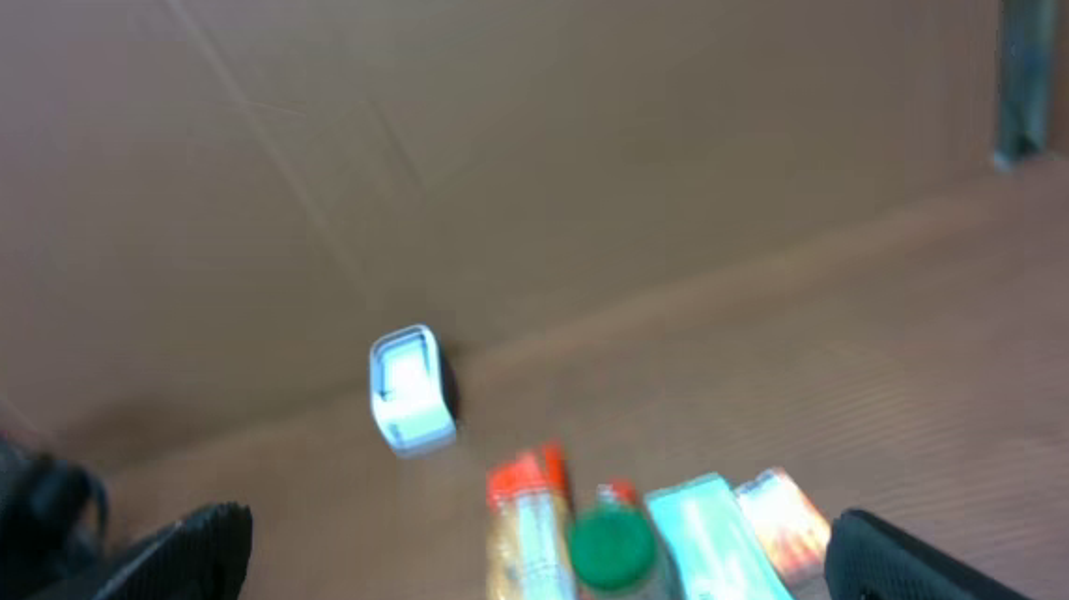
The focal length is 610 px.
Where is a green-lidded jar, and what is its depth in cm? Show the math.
Pixel: (617, 552)
Opposite edges: (589, 590), (664, 549)
Size in pixels = √((664 - 589)² + (590 - 549)²) = 85 px
Actual size ≈ 6.2 cm
Distance = focal length × actual size / size in pixels = 610 × 6.2 / 85 = 44.5 cm
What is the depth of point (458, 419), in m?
0.756
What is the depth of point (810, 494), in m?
0.499
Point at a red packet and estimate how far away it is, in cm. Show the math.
Pixel: (793, 531)
Opposite edges: (761, 476), (818, 575)
Size in pixels = √((818 - 761)² + (575 - 476)²) = 114 px
Actual size ≈ 8.4 cm
Distance = focal length × actual size / size in pixels = 610 × 8.4 / 114 = 44.9 cm
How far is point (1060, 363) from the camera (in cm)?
50.3
